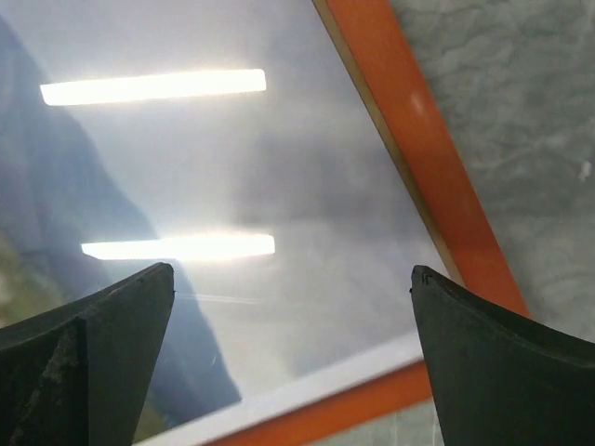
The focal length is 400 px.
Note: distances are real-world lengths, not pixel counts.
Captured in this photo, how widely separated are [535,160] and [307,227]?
0.111 m

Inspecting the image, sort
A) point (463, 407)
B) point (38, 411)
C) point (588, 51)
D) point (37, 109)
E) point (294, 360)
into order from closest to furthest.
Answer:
point (38, 411) < point (463, 407) < point (588, 51) < point (37, 109) < point (294, 360)

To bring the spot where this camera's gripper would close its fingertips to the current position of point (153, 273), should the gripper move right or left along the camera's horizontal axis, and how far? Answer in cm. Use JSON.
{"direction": "left", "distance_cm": 4.4}

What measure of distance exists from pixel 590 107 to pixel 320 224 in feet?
0.432

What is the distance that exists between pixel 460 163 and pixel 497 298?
7.3 cm

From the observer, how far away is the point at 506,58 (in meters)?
0.170

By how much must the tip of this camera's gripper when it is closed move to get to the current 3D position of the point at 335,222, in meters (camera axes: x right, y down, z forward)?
(0.021, -0.018, 0.052)

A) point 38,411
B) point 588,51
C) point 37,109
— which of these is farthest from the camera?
point 37,109

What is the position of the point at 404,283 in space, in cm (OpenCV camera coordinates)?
(5.6, 3.2, 20.9)

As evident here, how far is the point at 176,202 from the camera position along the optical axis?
0.675 feet

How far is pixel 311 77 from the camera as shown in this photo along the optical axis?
18.0 cm

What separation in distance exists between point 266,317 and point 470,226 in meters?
0.117

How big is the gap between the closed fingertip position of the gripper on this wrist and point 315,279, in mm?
65

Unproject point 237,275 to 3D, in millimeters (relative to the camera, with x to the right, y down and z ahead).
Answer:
(-32, 28, 216)

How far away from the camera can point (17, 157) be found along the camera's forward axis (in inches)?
8.11

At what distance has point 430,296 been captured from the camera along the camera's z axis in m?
0.123

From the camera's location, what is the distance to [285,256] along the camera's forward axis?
210mm

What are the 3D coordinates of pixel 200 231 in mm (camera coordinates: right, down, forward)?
(-50, 5, 210)

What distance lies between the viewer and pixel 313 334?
223mm

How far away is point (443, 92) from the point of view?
177 millimetres

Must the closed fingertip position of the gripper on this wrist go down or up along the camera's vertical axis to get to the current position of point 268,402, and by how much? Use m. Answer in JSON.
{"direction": "down", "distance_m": 0.090}

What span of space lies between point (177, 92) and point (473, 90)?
5.29 inches

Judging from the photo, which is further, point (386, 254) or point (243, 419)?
point (243, 419)

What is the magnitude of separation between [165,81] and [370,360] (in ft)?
0.589

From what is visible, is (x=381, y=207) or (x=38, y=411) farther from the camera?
(x=381, y=207)

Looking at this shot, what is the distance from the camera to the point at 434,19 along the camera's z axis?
6.61 inches

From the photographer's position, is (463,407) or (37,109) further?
(37,109)
